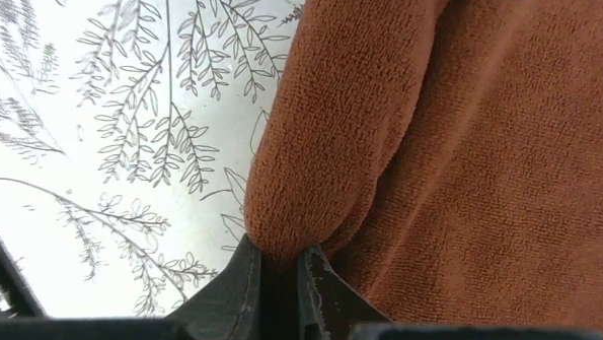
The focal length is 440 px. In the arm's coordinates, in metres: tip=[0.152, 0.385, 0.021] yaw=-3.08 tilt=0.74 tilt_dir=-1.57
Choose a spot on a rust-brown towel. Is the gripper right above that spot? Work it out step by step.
Rust-brown towel: at (483, 153)
Where the gripper would land: (279, 231)
Gap right in the picture ≈ 0.072 m
Gap up in the picture ≈ 0.030 m
Picture right, in the arm's axes = (cos(yaw), sin(yaw)) = (cos(-3.08), sin(-3.08)) = (-0.998, -0.062)
Picture up, in the arm's axes = (-sin(yaw), cos(yaw)) = (0.062, -0.998)
Move = gap right × picture right + gap up × picture up = 0.072 × (-0.998, -0.062) + 0.030 × (0.062, -0.998) = (-0.070, -0.034) m
Target = tip + move = (0.152, 0.385) + (-0.070, -0.034) = (0.082, 0.351) m
Length of the move = √((-0.070)² + (-0.034)²) = 0.078 m
Lined up (within 0.02 m)? 0.078 ≥ 0.02, so no
